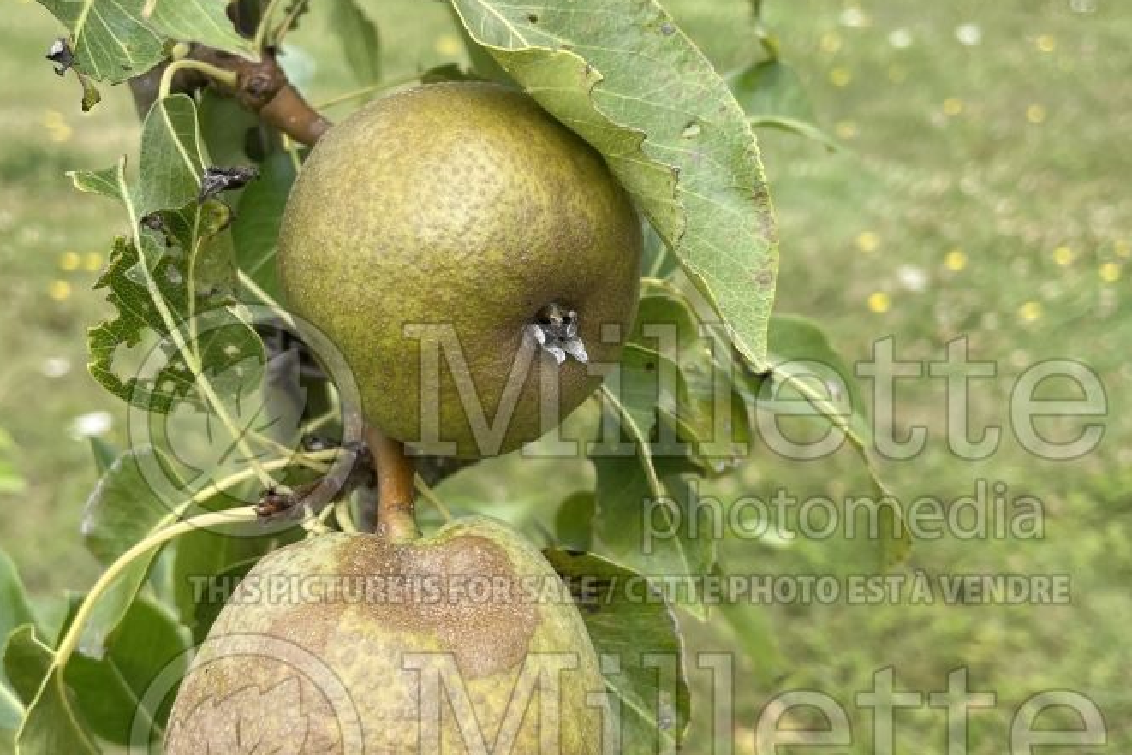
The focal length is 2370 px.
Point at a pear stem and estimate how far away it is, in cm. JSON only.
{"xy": [393, 487], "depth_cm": 39.7}
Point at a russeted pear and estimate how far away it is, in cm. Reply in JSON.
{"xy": [387, 754], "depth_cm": 35.5}
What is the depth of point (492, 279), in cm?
36.8
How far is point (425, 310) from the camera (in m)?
0.368
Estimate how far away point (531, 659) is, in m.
0.369
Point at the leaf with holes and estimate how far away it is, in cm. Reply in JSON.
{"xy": [637, 118], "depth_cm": 37.2}
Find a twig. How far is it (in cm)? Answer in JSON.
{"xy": [262, 91], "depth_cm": 40.9}
